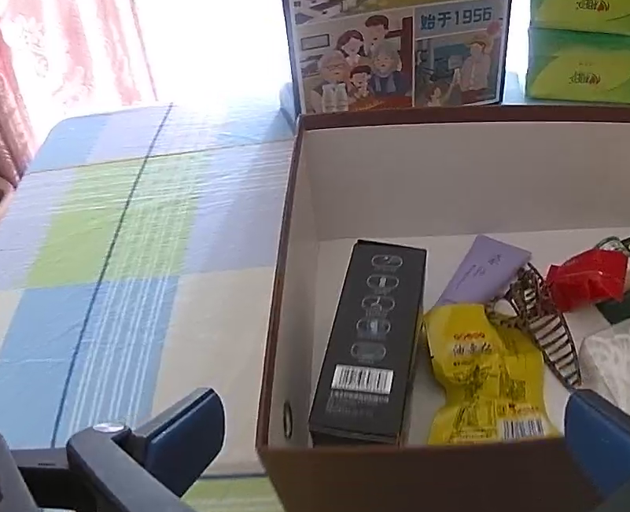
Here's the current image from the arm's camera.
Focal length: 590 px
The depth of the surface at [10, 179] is 157.4 cm.
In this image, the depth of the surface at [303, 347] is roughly 33.3 cm.
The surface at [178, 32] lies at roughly 142.2 cm from the camera.
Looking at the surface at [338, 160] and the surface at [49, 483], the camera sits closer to the surface at [49, 483].
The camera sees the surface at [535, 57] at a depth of 55.8 cm.
